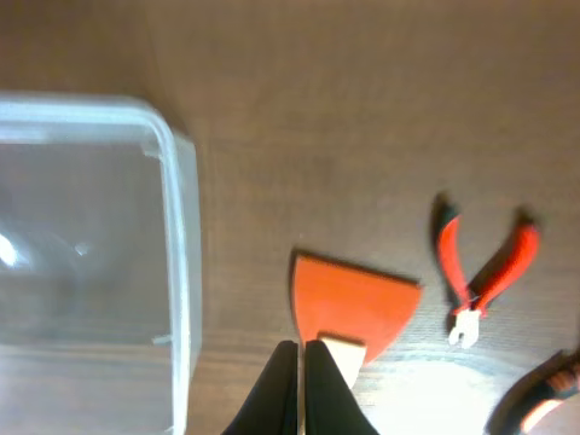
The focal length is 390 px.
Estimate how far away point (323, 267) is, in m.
0.290
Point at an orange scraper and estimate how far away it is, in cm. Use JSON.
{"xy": [354, 302], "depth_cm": 29.3}
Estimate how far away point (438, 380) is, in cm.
31.3
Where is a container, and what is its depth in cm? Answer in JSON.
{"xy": [56, 216], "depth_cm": 28.7}
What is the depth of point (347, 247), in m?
0.294
